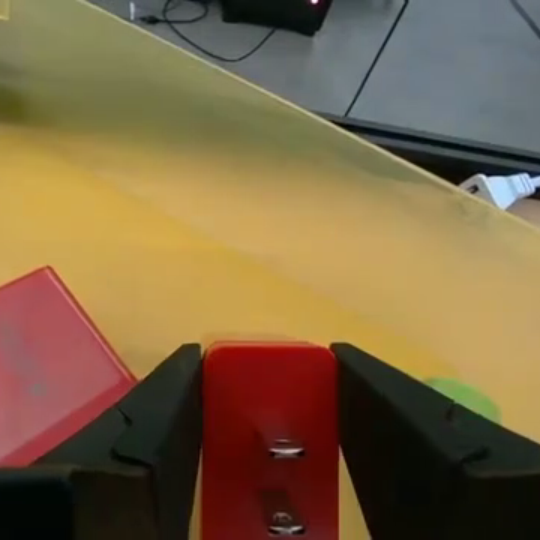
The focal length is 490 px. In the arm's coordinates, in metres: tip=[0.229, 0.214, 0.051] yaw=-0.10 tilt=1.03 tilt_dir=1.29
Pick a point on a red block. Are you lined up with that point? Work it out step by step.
Red block: pixel (270, 437)
Spot straight below the gripper: (263, 359)
Gap right in the picture ≈ -0.002 m
Gap up in the picture ≈ -0.019 m
Picture right, in the arm's axes = (cos(yaw), sin(yaw)) = (cos(-0.10), sin(-0.10)) = (0.995, -0.100)
Picture up, in the arm's axes = (-sin(yaw), cos(yaw)) = (0.100, 0.995)
Move = gap right * picture right + gap up * picture up = -0.002 * (0.995, -0.100) + (-0.019) * (0.100, 0.995) = (-0.004, -0.019) m
Goal = tip + move = (0.229, 0.214) + (-0.004, -0.019) = (0.225, 0.195) m
Length of the move = sqrt((-0.004)^2 + (-0.019)^2) = 0.019 m
Lined up (within 0.02 m)? 0.019 < 0.02, so yes
